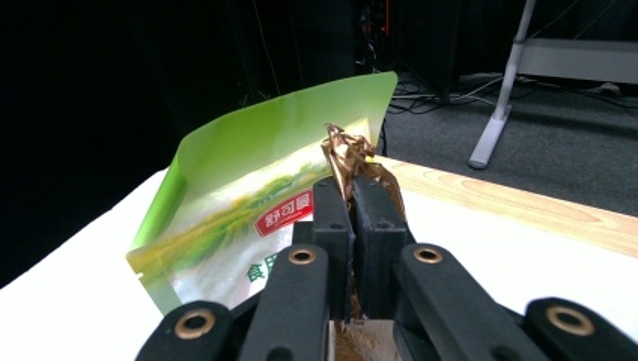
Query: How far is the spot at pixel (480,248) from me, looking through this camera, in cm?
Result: It's roughly 31.0 centimetres from the lens.
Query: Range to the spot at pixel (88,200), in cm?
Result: Somewhere near 108.0 centimetres.
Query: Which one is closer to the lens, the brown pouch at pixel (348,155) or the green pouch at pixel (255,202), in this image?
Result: That would be the brown pouch.
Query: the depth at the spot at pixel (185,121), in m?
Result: That's 1.298 metres.
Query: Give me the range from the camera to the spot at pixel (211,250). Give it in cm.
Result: The spot at pixel (211,250) sits about 15.3 centimetres away.
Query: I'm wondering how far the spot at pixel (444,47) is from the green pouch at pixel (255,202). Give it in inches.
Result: About 61.9 inches.
